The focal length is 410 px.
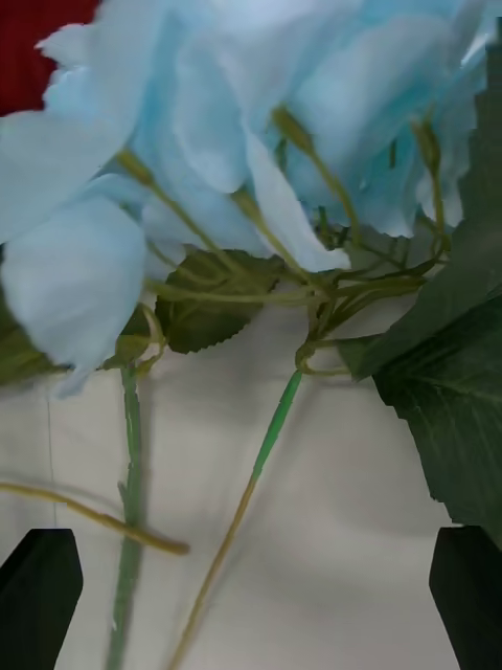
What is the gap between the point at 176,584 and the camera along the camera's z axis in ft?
0.58

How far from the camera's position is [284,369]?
156mm

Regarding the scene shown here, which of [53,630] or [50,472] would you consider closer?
[53,630]

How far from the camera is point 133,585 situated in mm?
181

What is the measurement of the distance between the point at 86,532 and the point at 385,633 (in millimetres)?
133

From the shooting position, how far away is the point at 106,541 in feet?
0.59

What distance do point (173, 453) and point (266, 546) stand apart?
0.05 m

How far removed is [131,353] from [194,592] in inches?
4.47

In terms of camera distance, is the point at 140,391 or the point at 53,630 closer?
the point at 53,630

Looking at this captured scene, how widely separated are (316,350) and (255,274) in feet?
0.12

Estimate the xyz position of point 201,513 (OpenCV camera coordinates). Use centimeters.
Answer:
(-1.8, 7.4, 17.1)

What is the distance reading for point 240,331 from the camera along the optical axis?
0.16 m

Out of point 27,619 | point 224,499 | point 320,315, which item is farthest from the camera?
point 224,499

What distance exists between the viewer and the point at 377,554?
0.16 m

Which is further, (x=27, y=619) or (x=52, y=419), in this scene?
(x=52, y=419)

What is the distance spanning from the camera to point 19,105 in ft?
0.51

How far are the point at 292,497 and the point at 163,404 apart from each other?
6.3cm

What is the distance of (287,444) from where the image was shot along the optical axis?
0.525 feet

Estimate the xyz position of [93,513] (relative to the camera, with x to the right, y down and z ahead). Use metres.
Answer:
(-0.065, 0.076, 0.175)

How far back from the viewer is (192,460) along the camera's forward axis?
168 millimetres

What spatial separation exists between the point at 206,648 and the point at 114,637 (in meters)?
0.04

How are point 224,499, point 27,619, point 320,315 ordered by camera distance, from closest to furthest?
point 27,619 < point 320,315 < point 224,499

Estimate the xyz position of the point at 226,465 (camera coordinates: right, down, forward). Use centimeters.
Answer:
(-0.8, 5.2, 16.6)
